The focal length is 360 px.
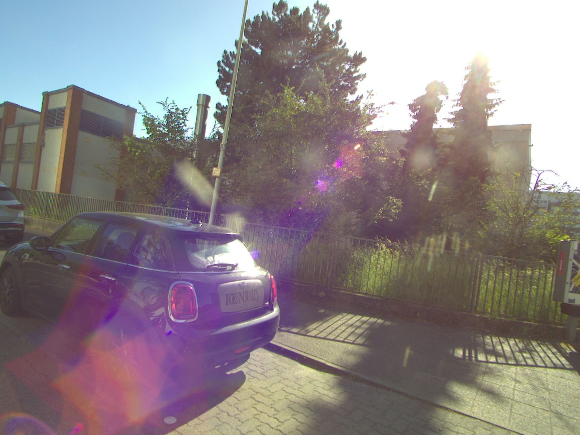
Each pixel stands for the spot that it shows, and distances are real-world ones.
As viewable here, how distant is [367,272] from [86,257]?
224 inches

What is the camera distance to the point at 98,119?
1754 cm

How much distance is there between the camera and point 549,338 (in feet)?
21.1

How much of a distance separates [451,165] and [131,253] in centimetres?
1650

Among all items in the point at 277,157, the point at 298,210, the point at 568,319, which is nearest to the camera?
the point at 568,319

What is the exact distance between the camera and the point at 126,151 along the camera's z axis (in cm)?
1515

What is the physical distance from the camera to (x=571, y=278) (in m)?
6.15

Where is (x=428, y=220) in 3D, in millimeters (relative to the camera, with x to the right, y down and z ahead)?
(5602, 133, 14730)

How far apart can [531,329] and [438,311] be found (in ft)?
5.42

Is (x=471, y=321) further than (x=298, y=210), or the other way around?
(x=298, y=210)

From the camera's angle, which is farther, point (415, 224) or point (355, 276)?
point (415, 224)

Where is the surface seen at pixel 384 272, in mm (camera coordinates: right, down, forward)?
(2093, 1165, 7978)

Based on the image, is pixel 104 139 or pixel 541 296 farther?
pixel 104 139

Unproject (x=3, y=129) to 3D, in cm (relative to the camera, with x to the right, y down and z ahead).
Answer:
(-1718, -504, 2091)

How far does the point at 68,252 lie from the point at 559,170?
11.2 meters

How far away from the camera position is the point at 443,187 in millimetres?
15127

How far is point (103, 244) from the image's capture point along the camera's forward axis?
362 centimetres

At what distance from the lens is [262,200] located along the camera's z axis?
10485mm

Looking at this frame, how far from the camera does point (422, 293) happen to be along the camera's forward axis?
7.31 metres

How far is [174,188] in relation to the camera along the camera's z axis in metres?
14.5

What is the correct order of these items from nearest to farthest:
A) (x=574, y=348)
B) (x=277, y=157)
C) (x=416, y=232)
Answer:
(x=574, y=348)
(x=277, y=157)
(x=416, y=232)

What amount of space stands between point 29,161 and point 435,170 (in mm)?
21802

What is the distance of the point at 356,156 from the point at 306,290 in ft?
16.7
